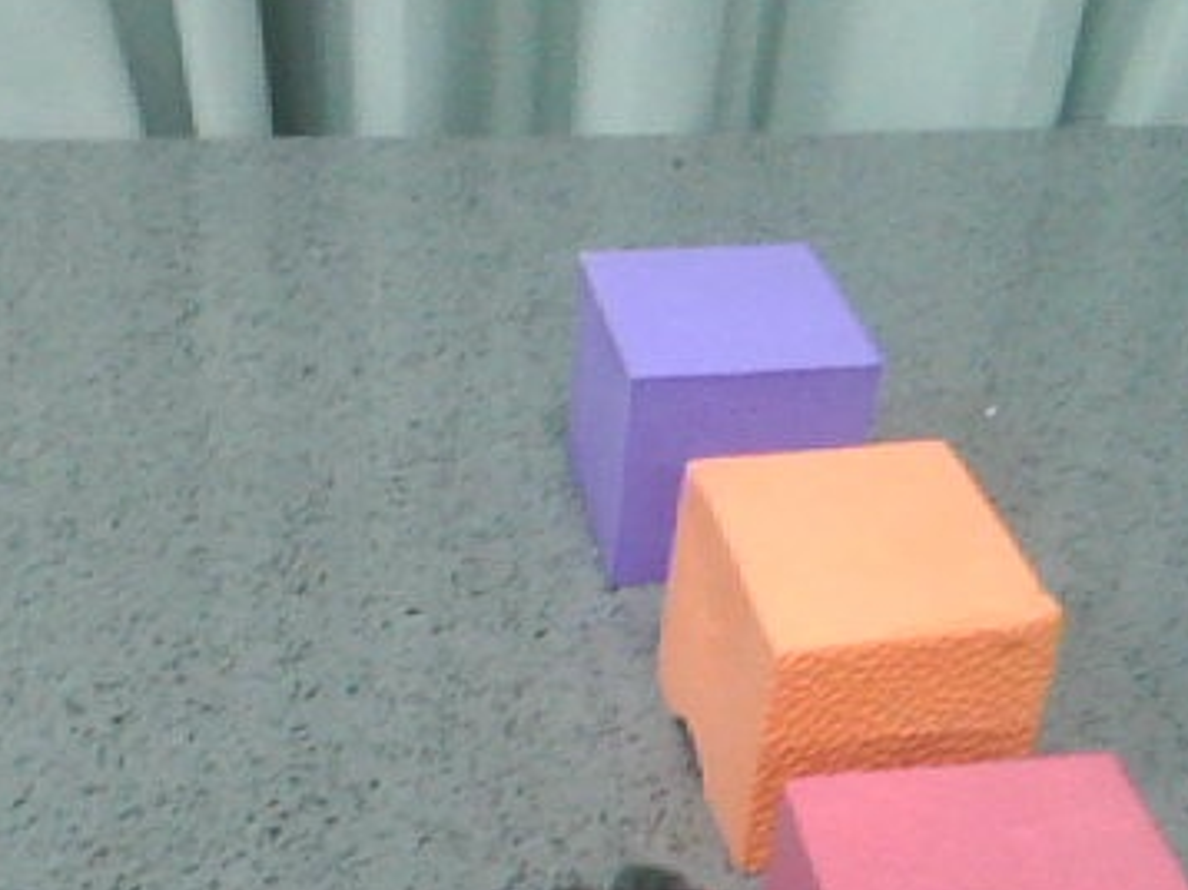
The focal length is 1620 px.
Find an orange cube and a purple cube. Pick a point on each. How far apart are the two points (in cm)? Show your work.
Orange cube: at (857, 616), depth ≈ 30.3 cm
Purple cube: at (711, 350), depth ≈ 37.7 cm
Offset in the image plane ≈ 6.6 cm
Depth offset = 37.7 - 30.3 = 7.4 cm
Distance = √(offset in the image plane² + depth offset²) = √(6.6² + 7.4²) = 9.9 cm
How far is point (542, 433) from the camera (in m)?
0.454
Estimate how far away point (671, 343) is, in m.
0.378
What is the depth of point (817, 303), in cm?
39.6
